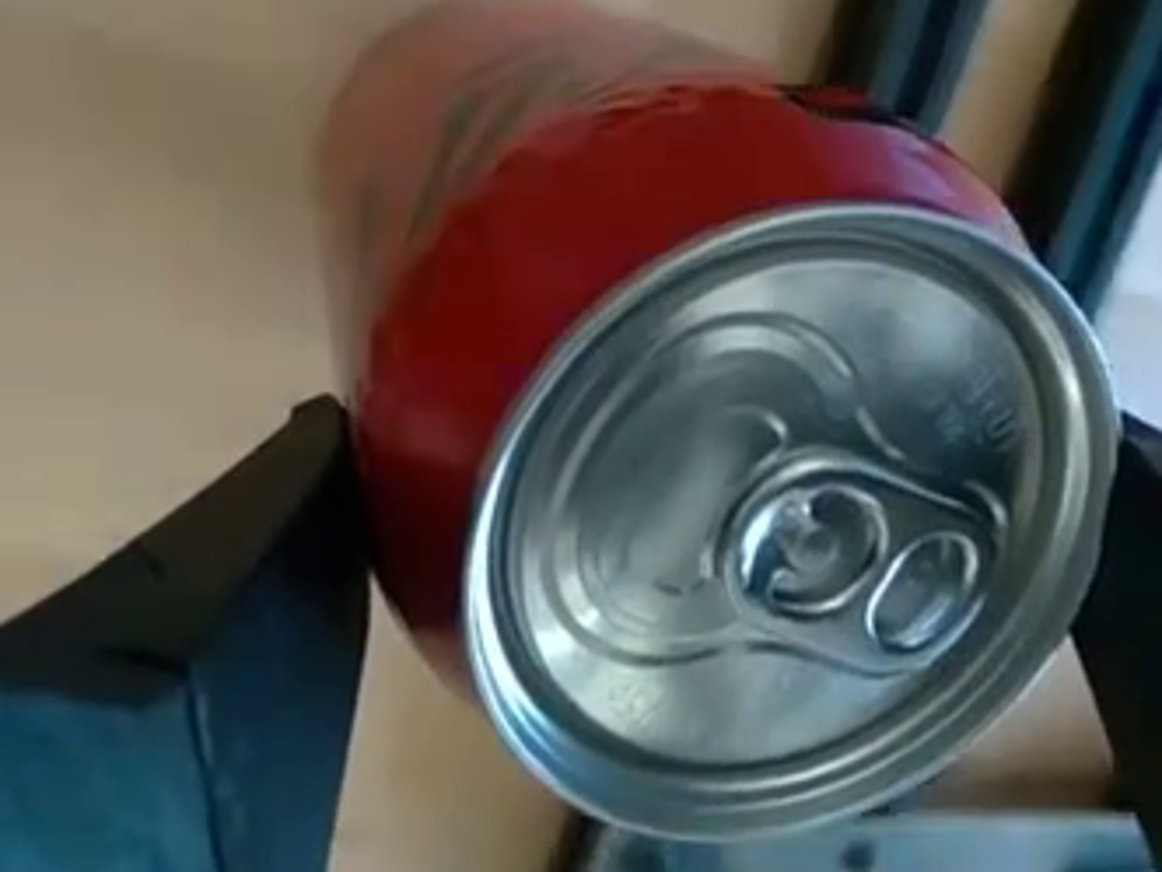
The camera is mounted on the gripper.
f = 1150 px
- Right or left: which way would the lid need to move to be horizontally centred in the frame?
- Left.
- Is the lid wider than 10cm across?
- Nope.
